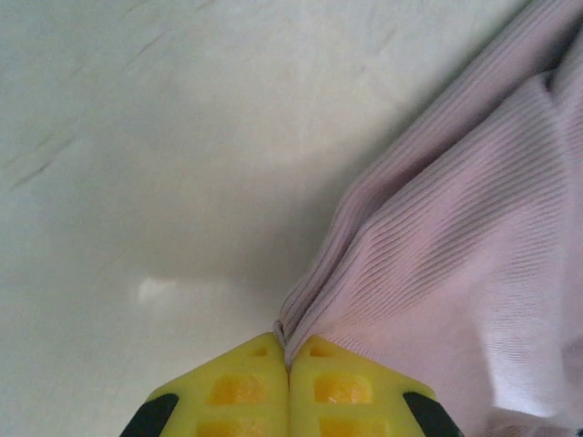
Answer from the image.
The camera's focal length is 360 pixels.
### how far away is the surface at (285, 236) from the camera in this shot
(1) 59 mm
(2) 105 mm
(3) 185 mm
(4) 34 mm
2

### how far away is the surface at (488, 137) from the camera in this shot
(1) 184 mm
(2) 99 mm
2

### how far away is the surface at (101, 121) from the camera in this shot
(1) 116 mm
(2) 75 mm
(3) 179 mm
2

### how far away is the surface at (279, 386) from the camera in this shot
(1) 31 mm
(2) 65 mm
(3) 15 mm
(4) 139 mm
2

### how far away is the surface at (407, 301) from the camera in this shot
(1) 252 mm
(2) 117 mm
2

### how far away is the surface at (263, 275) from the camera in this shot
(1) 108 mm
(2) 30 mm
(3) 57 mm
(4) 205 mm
1

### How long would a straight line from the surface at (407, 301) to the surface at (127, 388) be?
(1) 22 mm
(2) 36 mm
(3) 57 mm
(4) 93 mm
4

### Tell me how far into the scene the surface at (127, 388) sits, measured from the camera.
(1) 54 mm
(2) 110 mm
2

